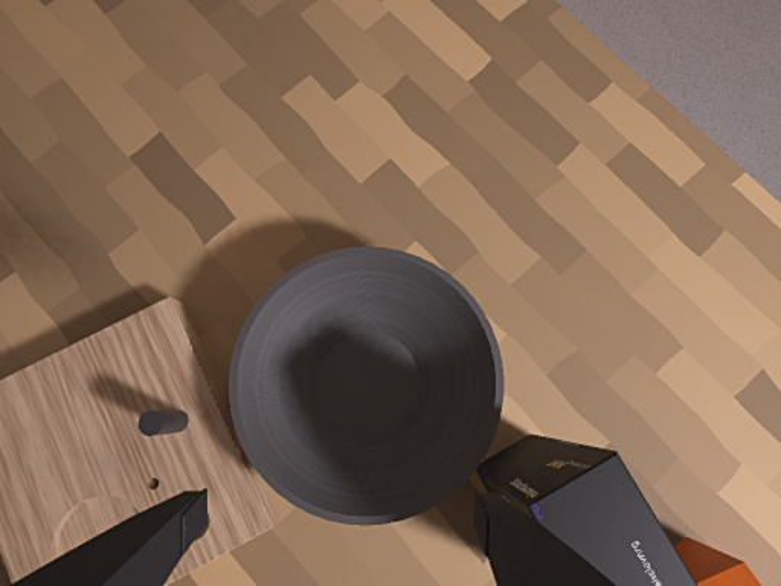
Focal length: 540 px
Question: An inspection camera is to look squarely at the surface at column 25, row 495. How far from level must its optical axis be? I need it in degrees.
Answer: 90°

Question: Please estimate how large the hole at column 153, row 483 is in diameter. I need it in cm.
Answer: 0.5 centimeters

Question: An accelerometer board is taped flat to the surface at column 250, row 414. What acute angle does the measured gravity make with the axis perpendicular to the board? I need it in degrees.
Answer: 52°

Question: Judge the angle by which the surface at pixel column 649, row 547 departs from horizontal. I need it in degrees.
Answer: 0°

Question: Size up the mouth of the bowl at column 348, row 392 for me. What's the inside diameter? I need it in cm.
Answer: 11.9 centimeters

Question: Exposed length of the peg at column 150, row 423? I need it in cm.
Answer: 3.0 centimeters

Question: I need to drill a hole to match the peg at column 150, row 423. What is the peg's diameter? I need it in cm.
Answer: 1.1 centimeters

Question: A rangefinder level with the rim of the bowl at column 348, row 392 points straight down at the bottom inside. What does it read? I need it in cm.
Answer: 3.5 centimeters

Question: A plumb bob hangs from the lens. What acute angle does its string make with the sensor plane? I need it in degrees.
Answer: 78°

